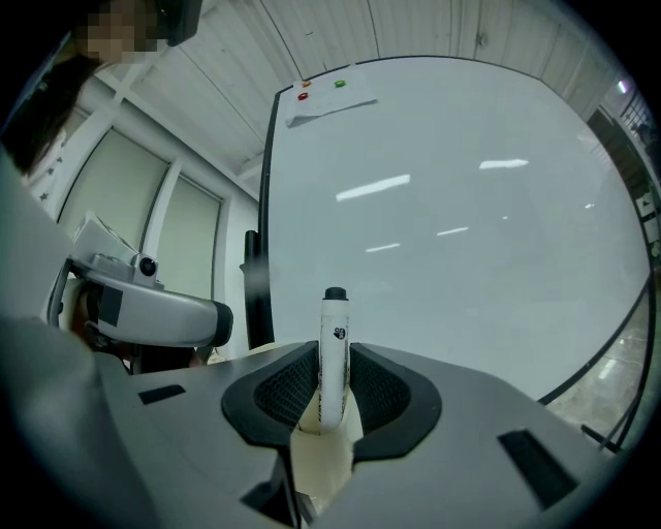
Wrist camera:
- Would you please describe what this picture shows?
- A gripper holds a white marker with a dark cap in front of a large whiteboard, with a person partly visible at the upper left.
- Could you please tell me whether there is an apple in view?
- No, there isn't.
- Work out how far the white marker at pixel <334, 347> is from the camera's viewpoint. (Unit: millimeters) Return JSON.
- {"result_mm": 94}
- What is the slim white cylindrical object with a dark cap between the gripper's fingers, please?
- It is a marker.
